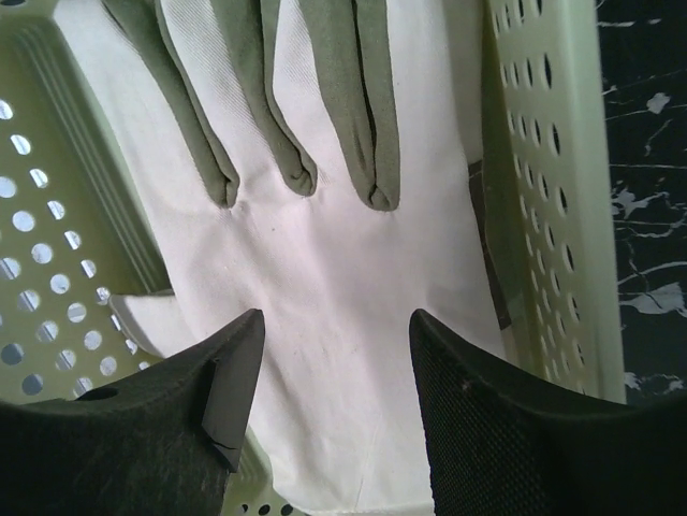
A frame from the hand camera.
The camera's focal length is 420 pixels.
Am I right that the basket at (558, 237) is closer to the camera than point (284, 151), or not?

yep

